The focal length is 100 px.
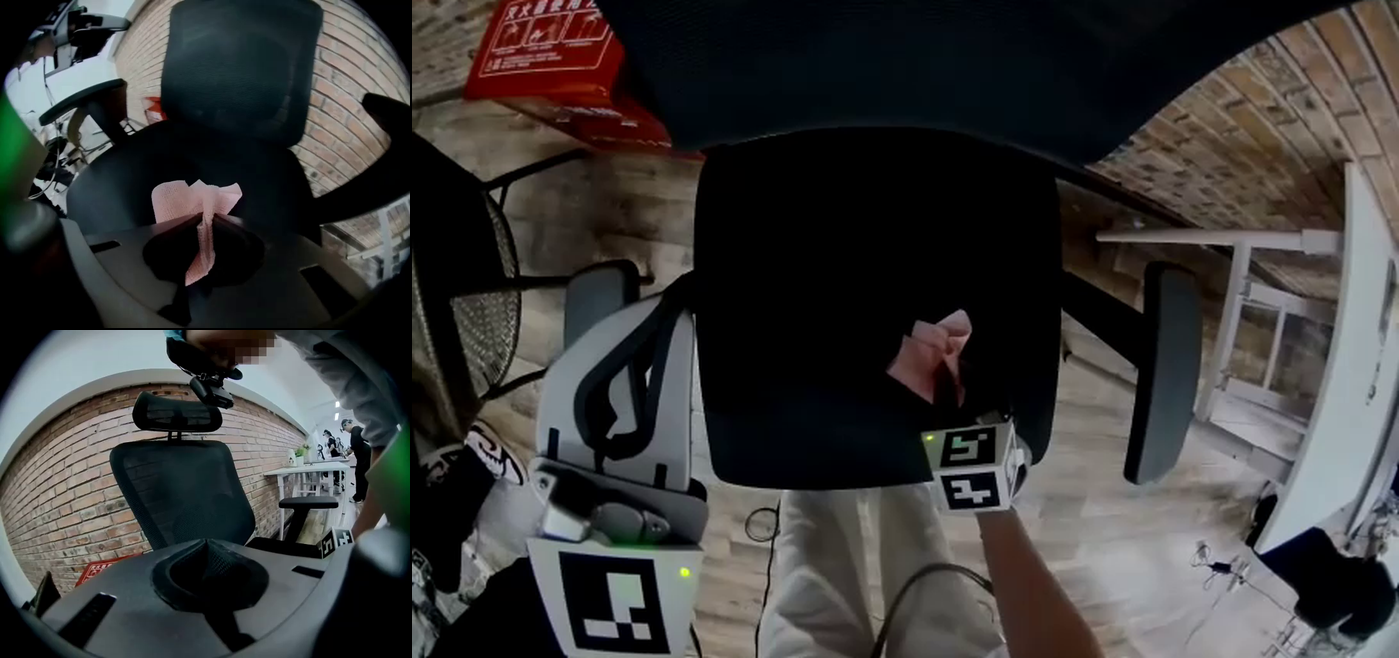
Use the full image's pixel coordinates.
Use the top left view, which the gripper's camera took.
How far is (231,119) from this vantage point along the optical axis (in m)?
0.284

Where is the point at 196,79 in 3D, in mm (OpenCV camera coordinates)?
(-29, -248, 242)

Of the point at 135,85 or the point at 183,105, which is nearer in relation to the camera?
the point at 183,105

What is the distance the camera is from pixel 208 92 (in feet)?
0.842

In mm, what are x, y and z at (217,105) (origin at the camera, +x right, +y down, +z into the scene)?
(36, -173, 273)

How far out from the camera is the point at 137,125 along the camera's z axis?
5.518 ft

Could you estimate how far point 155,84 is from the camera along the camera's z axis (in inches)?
28.28

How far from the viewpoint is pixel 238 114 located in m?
0.268

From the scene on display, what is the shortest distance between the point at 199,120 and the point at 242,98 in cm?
16.0

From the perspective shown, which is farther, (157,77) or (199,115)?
(157,77)

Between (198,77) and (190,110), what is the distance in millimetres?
113

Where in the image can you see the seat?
[256,167]

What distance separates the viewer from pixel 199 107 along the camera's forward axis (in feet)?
0.969

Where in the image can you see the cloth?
(196, 199)

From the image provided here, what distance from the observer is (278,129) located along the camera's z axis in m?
0.233

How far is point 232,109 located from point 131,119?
258.1 cm

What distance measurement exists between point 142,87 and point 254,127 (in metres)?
1.357

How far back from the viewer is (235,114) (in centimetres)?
27.1

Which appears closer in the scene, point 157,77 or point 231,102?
point 231,102
